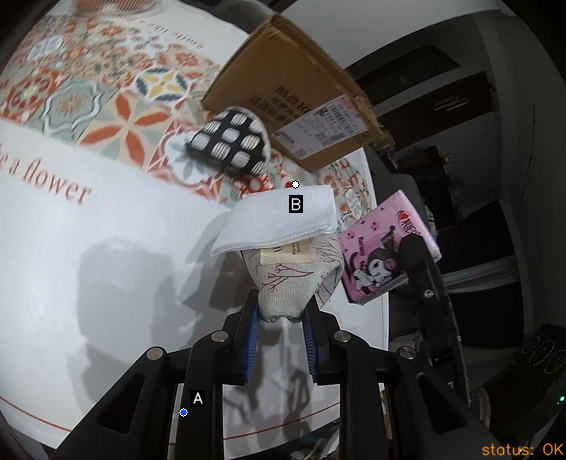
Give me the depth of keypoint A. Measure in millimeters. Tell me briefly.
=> Looks like 41 mm.
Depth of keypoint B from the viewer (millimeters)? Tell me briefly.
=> Roughly 340 mm.
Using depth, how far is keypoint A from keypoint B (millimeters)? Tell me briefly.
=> About 333 mm, straight-line.
